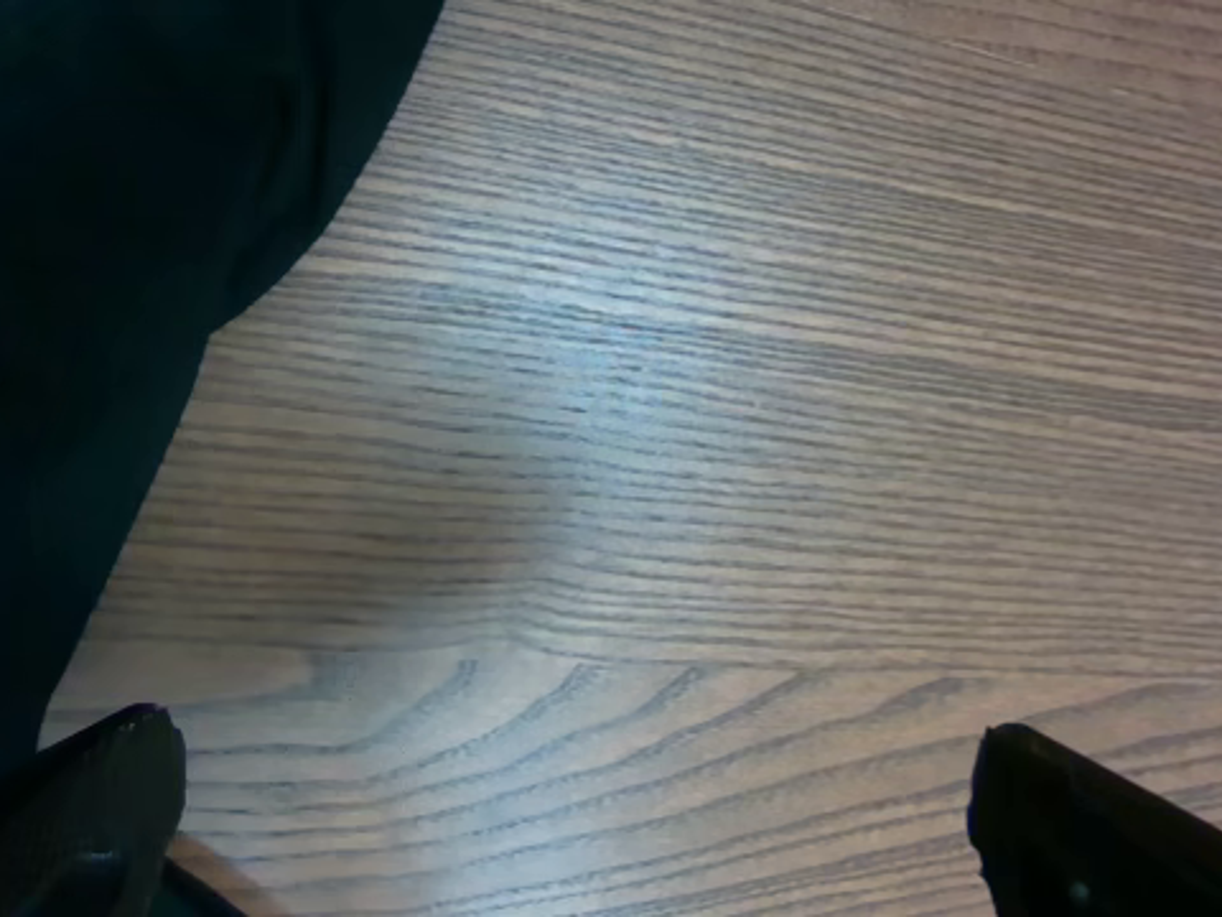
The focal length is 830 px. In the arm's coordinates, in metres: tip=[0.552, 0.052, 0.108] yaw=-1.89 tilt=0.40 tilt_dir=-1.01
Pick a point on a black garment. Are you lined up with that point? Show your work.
Black garment: pixel (62, 166)
Where the gripper would land: (461, 529)
Error right in the picture ≈ -0.079 m
Error up in the picture ≈ 0.079 m
Picture right, in the arm's axes = (cos(yaw), sin(yaw)) = (cos(-1.89), sin(-1.89)) = (-0.314, -0.949)
Picture up, in the arm's axes = (-sin(yaw), cos(yaw)) = (0.949, -0.314)
Move = error right × picture right + error up × picture up = -0.079 × (-0.314, -0.949) + 0.079 × (0.949, -0.314) = (0.100, 0.050) m
Target = tip + move = (0.552, 0.052) + (0.100, 0.050) = (0.652, 0.102) m
Length of the move = √(0.100² + 0.050²) = 0.112 m
Lined up (within 0.02 m)? 0.112 ≥ 0.02, so no
